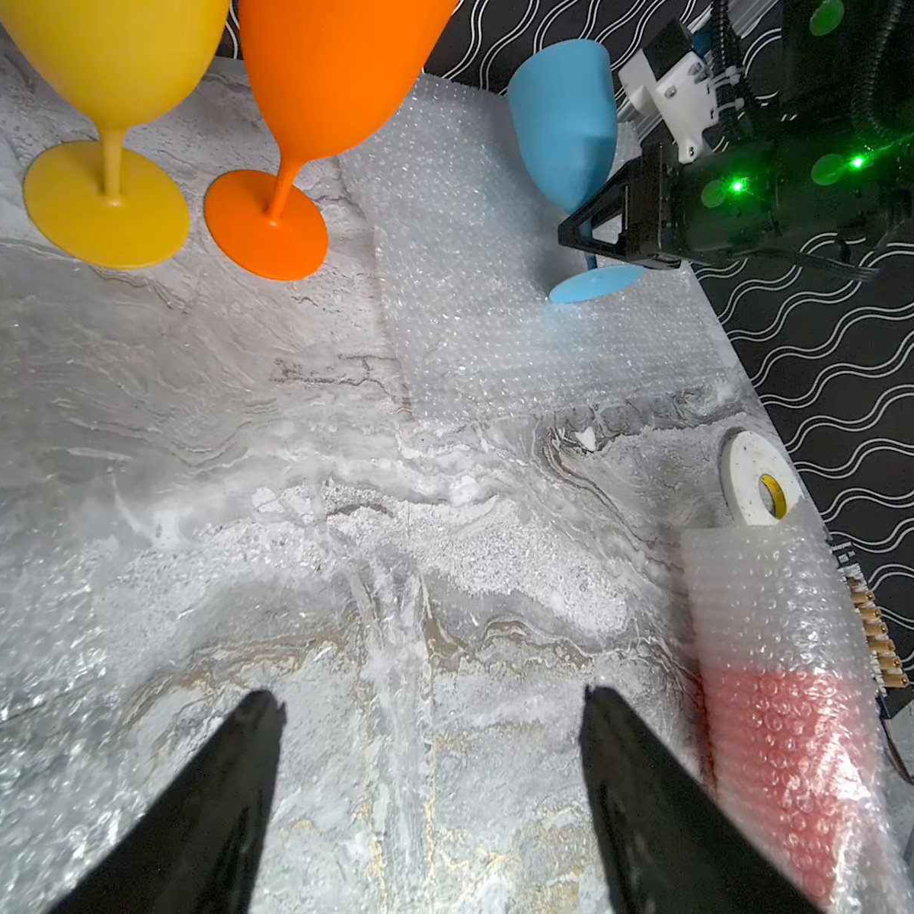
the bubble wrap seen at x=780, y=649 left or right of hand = right
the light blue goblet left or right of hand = right
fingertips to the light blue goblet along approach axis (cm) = 37.5
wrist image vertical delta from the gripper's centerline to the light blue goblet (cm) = up by 13.0
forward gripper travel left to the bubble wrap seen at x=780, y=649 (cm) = 16.5
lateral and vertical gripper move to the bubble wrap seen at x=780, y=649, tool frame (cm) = right by 21.2 and down by 16.4
